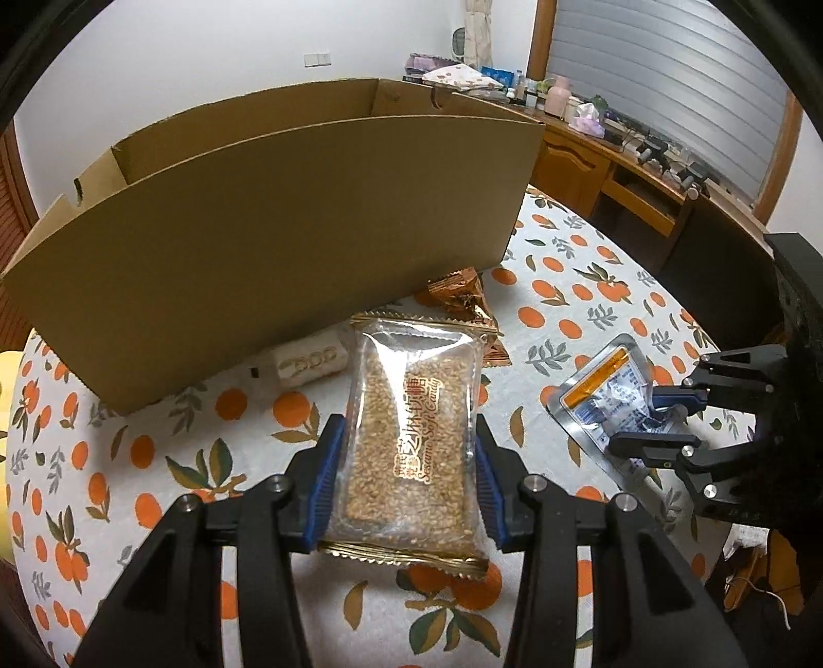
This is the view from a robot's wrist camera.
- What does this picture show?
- A black gripper holds a clear-wrapped snack above a table with an orange fruit-patterned cloth, with a cardboard box, other small packets and a second gripper nearby.
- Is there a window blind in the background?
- Yes, there is.
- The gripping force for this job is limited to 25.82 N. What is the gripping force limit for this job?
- The gripping force limit is 25.82 N.
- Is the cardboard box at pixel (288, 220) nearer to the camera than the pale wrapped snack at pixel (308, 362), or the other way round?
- The cardboard box.
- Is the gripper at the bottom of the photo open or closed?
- It is closed around a wrapped snack.
